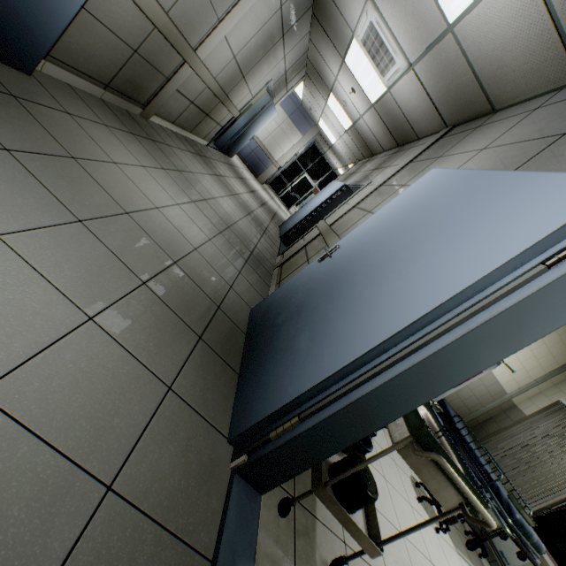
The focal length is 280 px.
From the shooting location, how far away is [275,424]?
4.64ft

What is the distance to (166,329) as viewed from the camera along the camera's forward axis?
1687mm

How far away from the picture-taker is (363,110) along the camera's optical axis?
6.32 metres

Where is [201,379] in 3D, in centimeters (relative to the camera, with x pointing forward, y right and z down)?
(165, -48, 57)

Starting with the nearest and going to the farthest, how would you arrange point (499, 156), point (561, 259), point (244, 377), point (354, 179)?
point (561, 259) → point (244, 377) → point (499, 156) → point (354, 179)

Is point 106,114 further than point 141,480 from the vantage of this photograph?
Yes

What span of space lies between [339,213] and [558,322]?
3767mm

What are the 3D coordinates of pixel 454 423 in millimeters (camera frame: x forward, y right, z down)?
(4344, 2627, 2152)

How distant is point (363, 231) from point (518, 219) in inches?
45.2

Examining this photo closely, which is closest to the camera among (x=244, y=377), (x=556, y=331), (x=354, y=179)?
(x=244, y=377)

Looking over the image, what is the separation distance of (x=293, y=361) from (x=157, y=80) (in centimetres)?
413

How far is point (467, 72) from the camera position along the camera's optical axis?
3.09 meters

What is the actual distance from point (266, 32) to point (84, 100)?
349cm

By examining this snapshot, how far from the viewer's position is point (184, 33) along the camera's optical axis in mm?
3355

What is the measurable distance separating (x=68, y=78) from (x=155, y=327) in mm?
2798

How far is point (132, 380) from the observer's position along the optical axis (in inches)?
50.6

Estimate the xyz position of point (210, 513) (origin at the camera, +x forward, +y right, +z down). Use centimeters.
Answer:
(119, -30, 97)

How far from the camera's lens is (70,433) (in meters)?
0.97

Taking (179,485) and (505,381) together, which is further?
(505,381)

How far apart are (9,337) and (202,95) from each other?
5229mm

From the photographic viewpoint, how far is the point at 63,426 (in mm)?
964

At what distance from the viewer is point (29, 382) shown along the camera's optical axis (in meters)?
0.97

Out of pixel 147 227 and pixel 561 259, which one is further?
pixel 147 227
